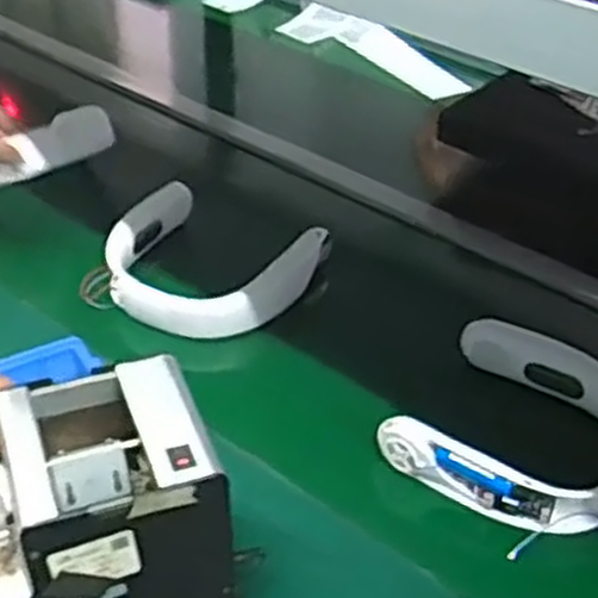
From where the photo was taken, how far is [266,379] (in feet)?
3.13

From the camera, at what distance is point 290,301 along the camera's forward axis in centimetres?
99.6

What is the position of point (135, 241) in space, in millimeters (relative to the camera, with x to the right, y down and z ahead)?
(-182, -64, 1066)

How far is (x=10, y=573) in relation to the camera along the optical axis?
0.61m

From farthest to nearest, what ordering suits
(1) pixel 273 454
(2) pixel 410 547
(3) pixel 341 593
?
(1) pixel 273 454 > (2) pixel 410 547 > (3) pixel 341 593

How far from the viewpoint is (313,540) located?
0.71 meters

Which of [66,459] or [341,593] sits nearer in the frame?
[66,459]

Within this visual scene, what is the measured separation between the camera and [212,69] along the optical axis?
6.913ft

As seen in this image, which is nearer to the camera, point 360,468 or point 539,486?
point 539,486

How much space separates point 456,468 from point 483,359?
0.17 m

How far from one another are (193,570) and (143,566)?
37 mm

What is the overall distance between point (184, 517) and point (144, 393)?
97mm

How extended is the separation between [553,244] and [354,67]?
22.82 inches

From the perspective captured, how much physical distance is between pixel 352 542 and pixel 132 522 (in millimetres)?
190

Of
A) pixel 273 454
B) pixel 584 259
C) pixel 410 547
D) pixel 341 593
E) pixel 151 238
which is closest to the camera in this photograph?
pixel 341 593

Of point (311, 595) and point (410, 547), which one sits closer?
point (311, 595)

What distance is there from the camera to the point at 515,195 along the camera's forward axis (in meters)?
1.53

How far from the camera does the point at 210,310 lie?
94.2cm

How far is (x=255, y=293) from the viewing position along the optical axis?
96.6cm

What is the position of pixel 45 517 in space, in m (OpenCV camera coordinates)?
(-0.149, 0.129, 0.563)

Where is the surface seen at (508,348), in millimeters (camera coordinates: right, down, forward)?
(204, 48, 906)

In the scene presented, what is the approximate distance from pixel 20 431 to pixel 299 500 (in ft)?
0.74

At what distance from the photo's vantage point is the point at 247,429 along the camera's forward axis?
95.2 cm
